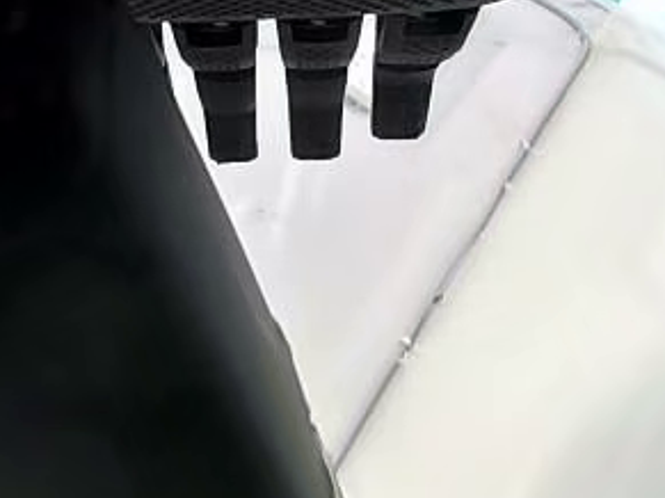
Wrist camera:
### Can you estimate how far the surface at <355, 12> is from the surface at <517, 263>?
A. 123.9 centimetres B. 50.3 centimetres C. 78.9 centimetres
B. 50.3 centimetres

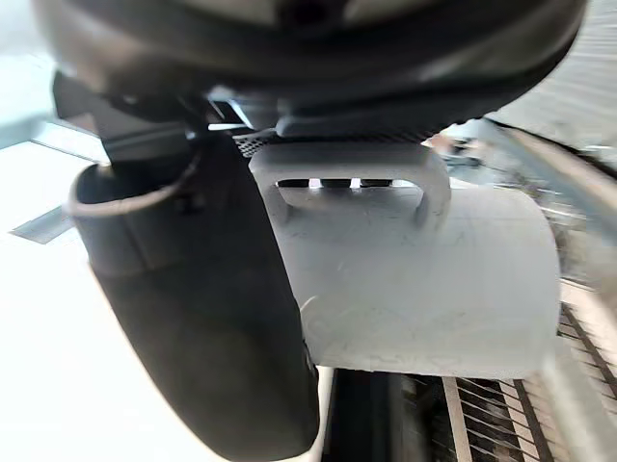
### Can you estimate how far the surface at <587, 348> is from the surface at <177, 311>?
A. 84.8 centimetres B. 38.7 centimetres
A. 84.8 centimetres

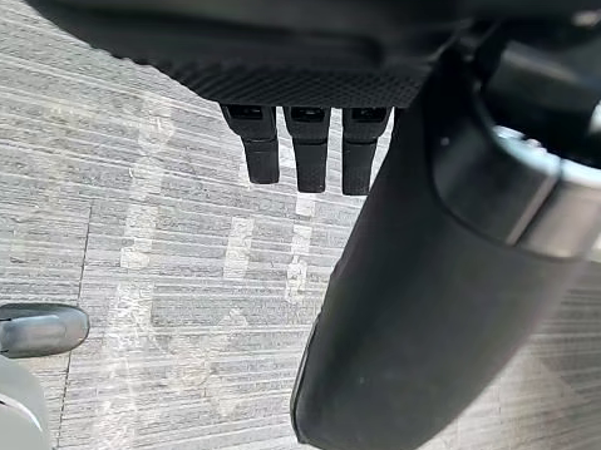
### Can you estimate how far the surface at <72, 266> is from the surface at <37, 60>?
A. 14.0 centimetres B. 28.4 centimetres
B. 28.4 centimetres

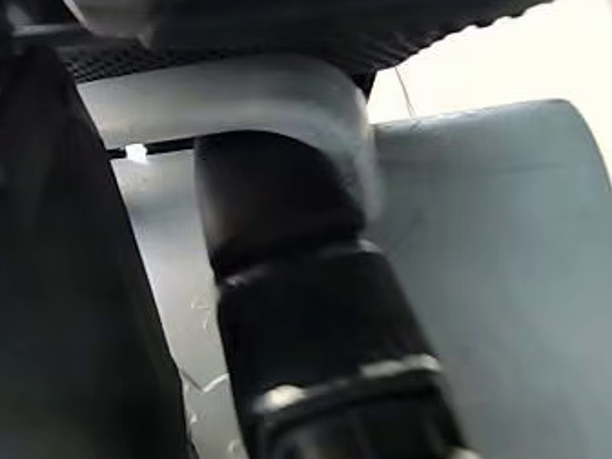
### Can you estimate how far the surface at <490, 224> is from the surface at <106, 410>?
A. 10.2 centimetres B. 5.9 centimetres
B. 5.9 centimetres

